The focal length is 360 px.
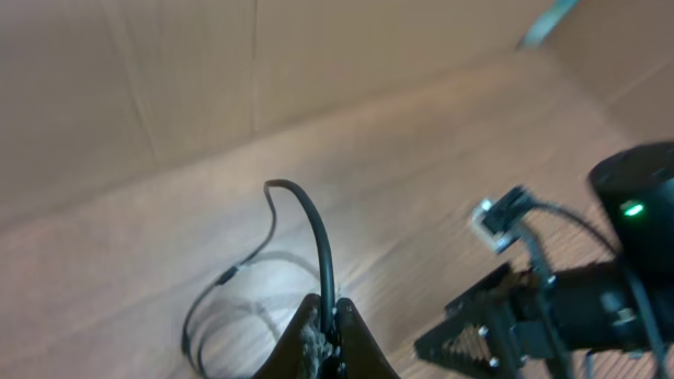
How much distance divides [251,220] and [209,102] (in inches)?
6.80

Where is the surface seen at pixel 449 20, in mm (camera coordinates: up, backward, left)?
(287, -602, -191)

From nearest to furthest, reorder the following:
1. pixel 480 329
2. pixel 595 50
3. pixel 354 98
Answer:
1. pixel 480 329
2. pixel 354 98
3. pixel 595 50

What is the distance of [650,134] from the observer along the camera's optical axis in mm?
757

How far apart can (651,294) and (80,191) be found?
58.9 centimetres

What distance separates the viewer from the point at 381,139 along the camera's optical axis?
63.4 cm

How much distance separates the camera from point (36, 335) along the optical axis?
39.9cm

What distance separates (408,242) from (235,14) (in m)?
0.390

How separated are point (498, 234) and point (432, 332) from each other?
0.301 feet

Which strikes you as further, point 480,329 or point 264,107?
point 264,107

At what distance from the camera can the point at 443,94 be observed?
72.0cm

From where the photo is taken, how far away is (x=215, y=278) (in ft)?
1.538

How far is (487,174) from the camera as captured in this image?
652 mm

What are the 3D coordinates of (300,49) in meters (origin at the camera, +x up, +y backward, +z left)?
(0.184, -0.468, 0.048)

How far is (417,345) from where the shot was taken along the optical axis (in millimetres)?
293

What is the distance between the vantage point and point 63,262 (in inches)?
17.21

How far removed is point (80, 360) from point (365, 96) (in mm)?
573

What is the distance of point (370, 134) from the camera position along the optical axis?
63.3 cm

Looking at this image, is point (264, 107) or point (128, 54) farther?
point (264, 107)

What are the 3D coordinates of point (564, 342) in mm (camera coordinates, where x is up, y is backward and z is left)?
(-100, -232, -149)

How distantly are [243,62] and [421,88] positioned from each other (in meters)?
0.401

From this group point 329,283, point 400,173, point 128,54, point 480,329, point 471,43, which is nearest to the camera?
point 329,283

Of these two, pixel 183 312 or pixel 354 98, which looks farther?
pixel 354 98
